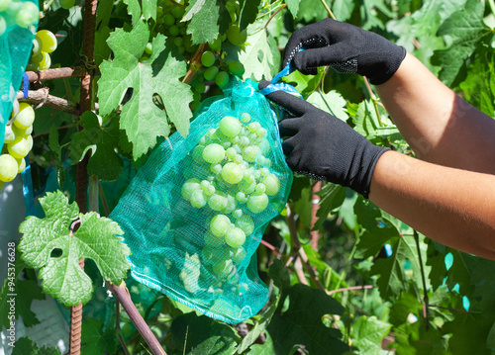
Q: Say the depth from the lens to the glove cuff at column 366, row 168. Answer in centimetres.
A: 93.7
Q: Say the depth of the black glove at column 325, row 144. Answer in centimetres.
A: 94.6
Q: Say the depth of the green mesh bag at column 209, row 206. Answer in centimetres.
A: 91.1
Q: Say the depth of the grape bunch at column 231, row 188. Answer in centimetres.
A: 90.7
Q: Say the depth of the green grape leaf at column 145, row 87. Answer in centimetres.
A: 90.2
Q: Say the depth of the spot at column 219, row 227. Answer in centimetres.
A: 89.7
